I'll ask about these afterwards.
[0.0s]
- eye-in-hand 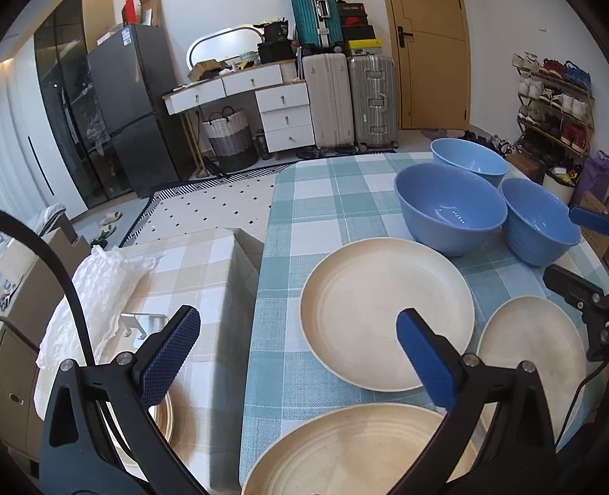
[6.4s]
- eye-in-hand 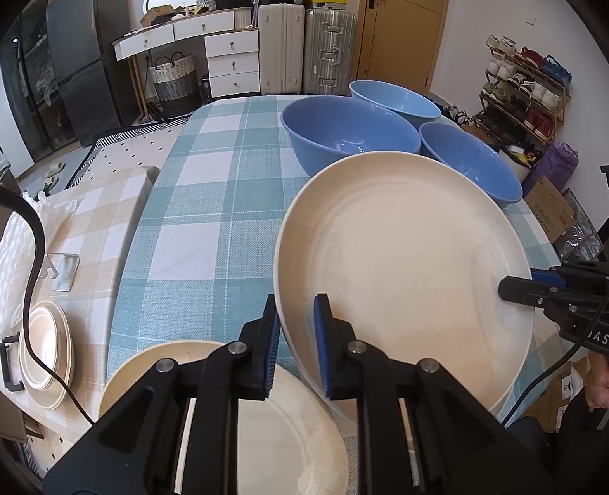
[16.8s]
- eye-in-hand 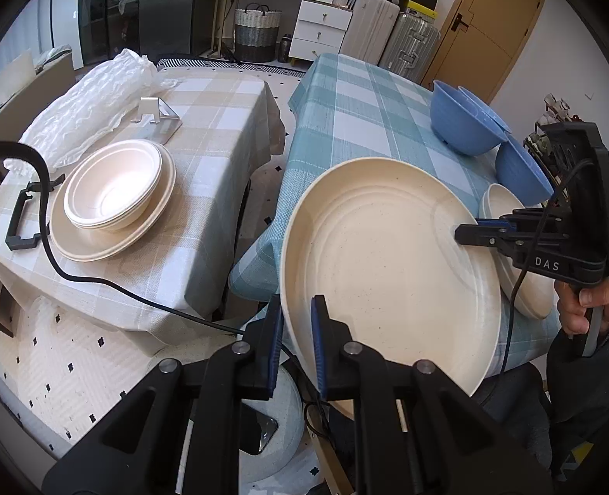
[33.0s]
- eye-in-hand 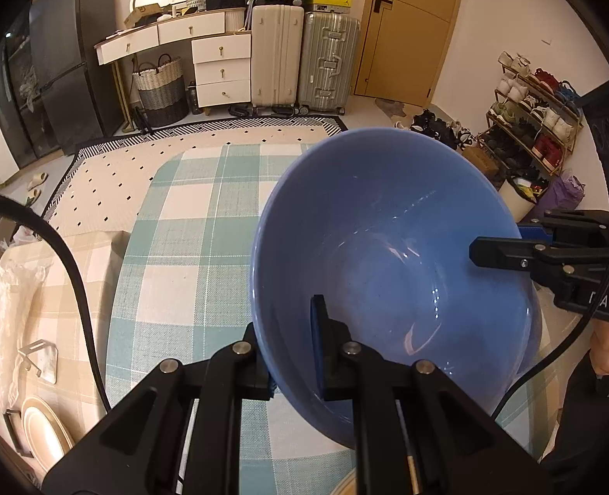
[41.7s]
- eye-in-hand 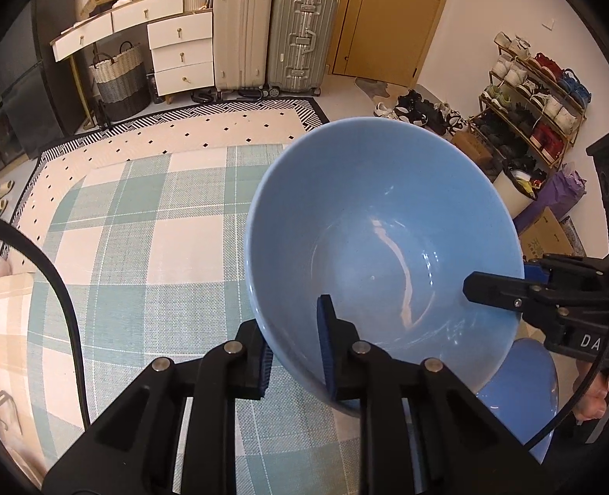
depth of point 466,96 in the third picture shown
Around 0.412 m.
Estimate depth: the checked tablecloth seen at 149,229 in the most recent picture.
Around 0.257 m.
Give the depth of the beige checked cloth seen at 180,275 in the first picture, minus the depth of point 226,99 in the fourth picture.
-0.988 m.
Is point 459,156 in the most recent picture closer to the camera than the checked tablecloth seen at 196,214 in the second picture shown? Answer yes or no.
Yes.
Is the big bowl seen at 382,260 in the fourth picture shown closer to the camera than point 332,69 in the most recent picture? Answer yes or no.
Yes.
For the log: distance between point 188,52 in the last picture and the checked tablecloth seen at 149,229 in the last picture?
Around 1.566 m.
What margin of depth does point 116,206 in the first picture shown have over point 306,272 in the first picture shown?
Around 1.715 m.
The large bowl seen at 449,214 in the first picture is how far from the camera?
Around 0.400 m.
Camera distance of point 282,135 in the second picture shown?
Around 0.454 m.
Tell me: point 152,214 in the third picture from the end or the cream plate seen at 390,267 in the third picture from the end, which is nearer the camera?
The cream plate seen at 390,267 in the third picture from the end.
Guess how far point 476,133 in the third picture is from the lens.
Around 0.322 m.
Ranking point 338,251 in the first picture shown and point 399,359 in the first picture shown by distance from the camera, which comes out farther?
Point 338,251 in the first picture shown.
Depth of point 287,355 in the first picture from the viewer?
Around 0.286 m.
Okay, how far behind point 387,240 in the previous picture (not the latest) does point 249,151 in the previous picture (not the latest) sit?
Around 0.300 m.
